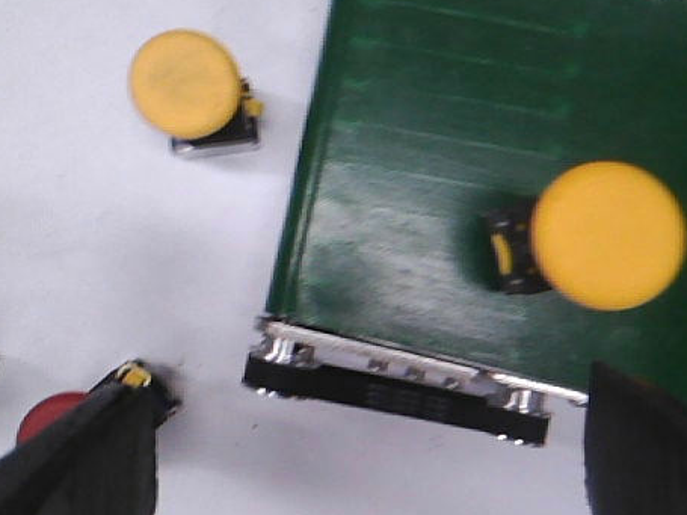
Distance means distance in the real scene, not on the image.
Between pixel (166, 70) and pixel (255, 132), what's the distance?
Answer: about 55 millimeters
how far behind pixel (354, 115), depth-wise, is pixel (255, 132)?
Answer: about 42 millimeters
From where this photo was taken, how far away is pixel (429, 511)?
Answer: about 334 millimeters
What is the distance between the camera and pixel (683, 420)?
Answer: about 95 millimeters
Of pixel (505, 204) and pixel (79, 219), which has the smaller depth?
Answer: pixel (505, 204)
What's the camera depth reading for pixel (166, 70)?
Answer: about 259 millimeters
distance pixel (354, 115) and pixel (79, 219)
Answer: about 143 millimeters
